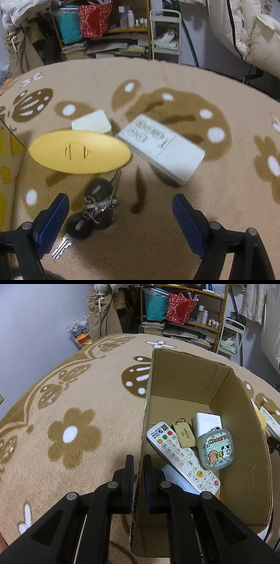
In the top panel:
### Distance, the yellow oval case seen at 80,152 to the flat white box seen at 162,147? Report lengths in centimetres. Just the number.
9.8

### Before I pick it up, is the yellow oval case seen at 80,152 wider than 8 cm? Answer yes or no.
no

